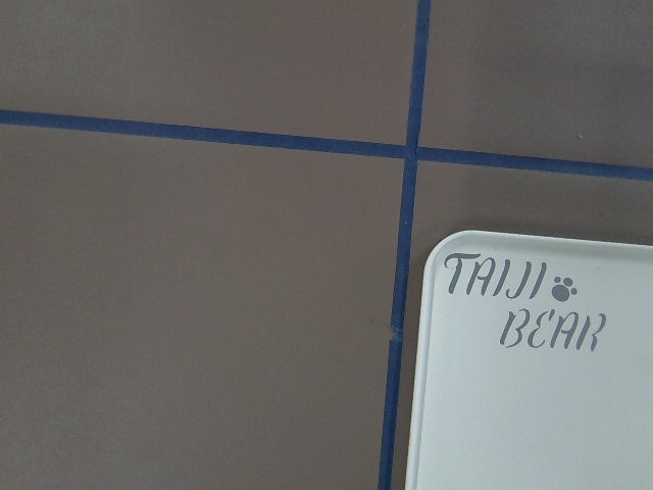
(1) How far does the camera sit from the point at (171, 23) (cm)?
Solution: Maybe 34.4 cm.
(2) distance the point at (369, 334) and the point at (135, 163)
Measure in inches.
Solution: Close to 8.4 in.
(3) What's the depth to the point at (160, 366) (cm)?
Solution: Approximately 35.1 cm.
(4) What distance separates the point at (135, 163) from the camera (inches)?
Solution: Roughly 13.6 in from the viewpoint.
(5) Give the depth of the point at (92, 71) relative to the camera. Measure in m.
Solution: The depth is 0.342 m.
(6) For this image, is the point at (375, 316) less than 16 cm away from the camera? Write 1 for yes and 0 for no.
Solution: 0
